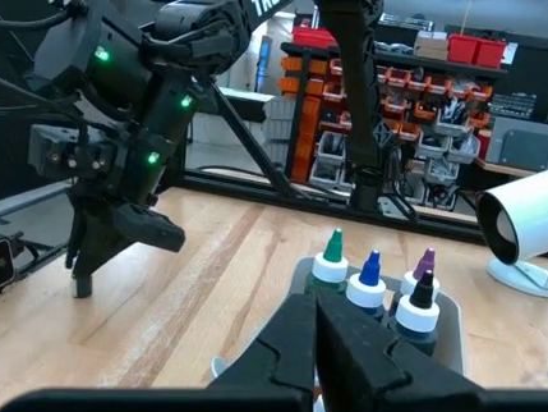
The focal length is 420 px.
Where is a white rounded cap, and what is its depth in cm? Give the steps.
Position in the image: (417, 319)
Edge pixels: (396, 311), (437, 319)
Span in the image = sqrt((437 - 396)^2 + (319 - 311)^2) = 42 px
Physical span: about 2.7 cm
Depth = focal length * physical span / span in the image = 420 * 2.7 / 42 = 27.0 cm
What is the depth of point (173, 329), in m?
0.381
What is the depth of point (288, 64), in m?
2.579
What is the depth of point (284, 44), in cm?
252.9
